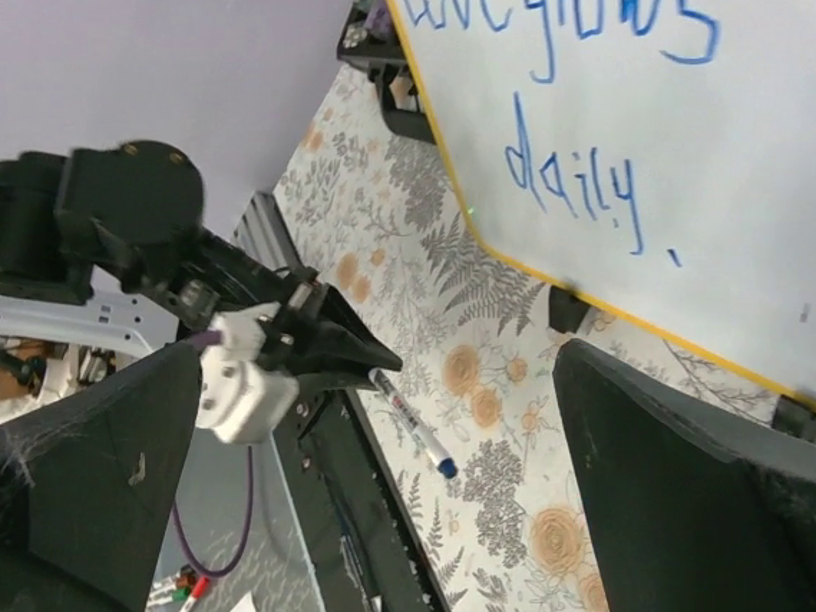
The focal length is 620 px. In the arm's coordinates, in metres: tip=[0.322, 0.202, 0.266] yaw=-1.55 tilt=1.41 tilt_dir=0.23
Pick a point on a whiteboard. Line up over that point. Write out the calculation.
Whiteboard: pixel (706, 85)
Going straight down, the gripper lands at: (808, 452)
Offset right in the picture: about 0.047 m, ignoring height (the point only appears left of the landing spot because of the viewpoint)
Offset up in the picture: about 0.114 m
Picture right, in the arm's axes = (cos(yaw), sin(yaw)) = (cos(-1.55), sin(-1.55)) = (0.021, -1.000)
Picture up, in the arm's axes = (-sin(yaw), cos(yaw)) = (1.000, 0.021)
Move = offset right * picture right + offset up * picture up = 0.047 * (0.021, -1.000) + 0.114 * (1.000, 0.021) = (0.115, -0.045) m
New position = tip + move = (0.322, 0.202) + (0.115, -0.045) = (0.437, 0.157) m
Distance to move = sqrt(0.115^2 + (-0.045)^2) = 0.123 m
Lined up already (within 0.02 m)? 0.123 >= 0.02, so no
